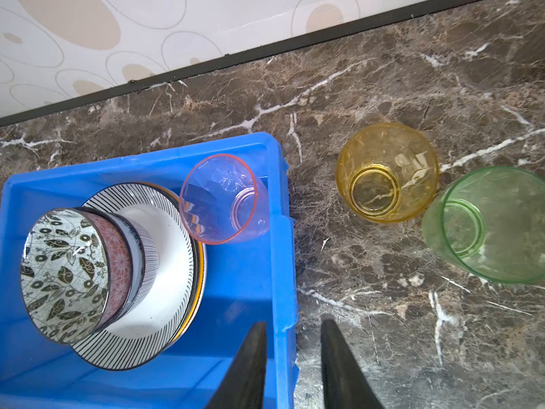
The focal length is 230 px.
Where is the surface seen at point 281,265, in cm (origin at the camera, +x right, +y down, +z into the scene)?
(0.9, 4.9, 20.0)

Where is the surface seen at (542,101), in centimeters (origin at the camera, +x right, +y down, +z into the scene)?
(30.5, -10.9, 22.9)

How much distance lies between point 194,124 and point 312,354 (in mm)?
344

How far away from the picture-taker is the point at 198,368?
0.28 m

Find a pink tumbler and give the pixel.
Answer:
(221, 200)

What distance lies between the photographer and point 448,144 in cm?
25.5

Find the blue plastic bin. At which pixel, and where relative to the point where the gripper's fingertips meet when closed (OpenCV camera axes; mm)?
(285,248), offset (5, -14, 106)

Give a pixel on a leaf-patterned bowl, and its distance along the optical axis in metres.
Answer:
(62, 273), 0.274 metres

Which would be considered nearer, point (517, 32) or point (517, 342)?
point (517, 342)

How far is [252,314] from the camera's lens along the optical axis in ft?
0.97

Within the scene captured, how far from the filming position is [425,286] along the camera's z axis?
0.801ft

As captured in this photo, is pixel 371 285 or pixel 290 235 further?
pixel 371 285

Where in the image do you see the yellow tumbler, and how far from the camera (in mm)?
(386, 173), 269 mm

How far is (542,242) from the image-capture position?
0.518 feet

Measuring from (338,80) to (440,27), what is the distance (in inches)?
5.55

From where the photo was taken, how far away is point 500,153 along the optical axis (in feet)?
0.78

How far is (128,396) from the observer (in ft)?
0.80

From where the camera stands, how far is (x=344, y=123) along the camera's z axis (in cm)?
29.7

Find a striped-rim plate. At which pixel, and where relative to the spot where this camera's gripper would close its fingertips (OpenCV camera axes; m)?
[165,283], offset (-0.143, 0.045, 0.214)

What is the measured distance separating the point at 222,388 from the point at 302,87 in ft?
1.09

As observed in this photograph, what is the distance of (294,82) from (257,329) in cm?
31.9

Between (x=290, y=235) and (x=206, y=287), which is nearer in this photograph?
(x=290, y=235)
